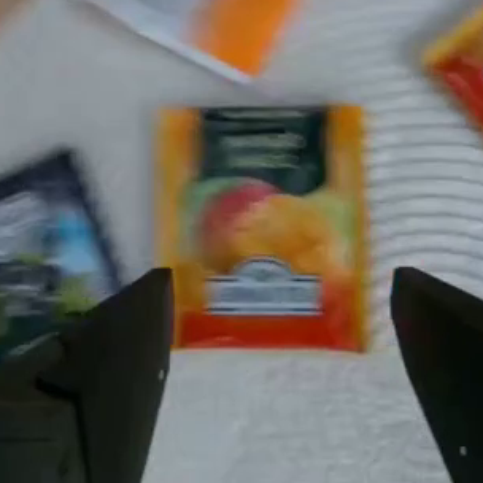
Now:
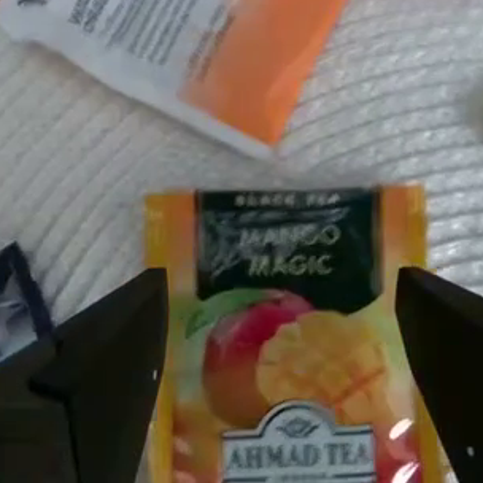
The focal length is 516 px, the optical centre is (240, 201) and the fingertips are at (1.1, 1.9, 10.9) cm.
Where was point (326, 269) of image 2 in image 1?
[286, 164]
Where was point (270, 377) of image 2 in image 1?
[244, 239]
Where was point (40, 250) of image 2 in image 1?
[86, 147]
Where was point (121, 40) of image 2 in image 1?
out of view
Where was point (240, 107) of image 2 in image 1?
[230, 48]
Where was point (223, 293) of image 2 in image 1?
[212, 179]
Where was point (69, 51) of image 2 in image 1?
[107, 6]
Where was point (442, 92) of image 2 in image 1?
[385, 37]
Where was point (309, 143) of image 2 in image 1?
[281, 75]
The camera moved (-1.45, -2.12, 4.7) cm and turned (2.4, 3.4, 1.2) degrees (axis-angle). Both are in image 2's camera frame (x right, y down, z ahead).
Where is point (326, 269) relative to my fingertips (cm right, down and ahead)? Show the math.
Match in image 1: (286, 164)
Lens distortion: small
Without the rotation = (286, 164) rotated by (-2.4, -3.4, -1.2) degrees = (255, 185)
Parallax in y = 185 - 269 = -84 px
Pixels from centre = 185 - 201 = -16 px
Depth = (focal length * move down - pixels from centre * move ahead) / parallax = (516 * (-2.12) - (-16) * 4.7) / (-84) = (-1093.92 - (-75.2)) / (-84) = -1018.72 / (-84) = 12.1 cm
Right of the camera = (x - centre x) * depth / focal length = (326 - 240) * 12.1 / 516 = 2.0 cm
Down from the camera = (y - centre y) * depth / focal length = (269 - 201) * 12.1 / 516 = 1.6 cm
Offset = (right, down, depth) - fingertips = (2.0, 1.6, 12.1) - (1.1, 1.9, 10.9) = (0.9, -0.3, 1.2) cm
Between the fingers? maybe
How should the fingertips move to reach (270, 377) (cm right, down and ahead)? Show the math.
Match in image 1: (244, 239)
Lens distortion: small
Without the rotation = (244, 239) rotated by (-2.4, -3.4, -1.2) degrees = (214, 261)
Parallax in y = 261 - 377 = -116 px
Pixels from centre = 261 - 201 = 60 px
Depth = (focal length * move down - pixels from centre * move ahead) / parallax = (516 * (-2.12) - 60 * 4.7) / (-116) = (-1093.92 - 282) / (-116) = -1375.92 / (-116) = 11.9 cm
Right of the camera = (x - centre x) * depth / focal length = (270 - 240) * 11.9 / 516 = 0.7 cm
Down from the camera = (y - centre y) * depth / focal length = (377 - 201) * 11.9 / 516 = 4.1 cm
Offset = (right, down, depth) - fingertips = (0.7, 4.1, 11.9) - (1.1, 1.9, 10.9) = (-0.4, 2.2, 1.0) cm
Between the fingers? no
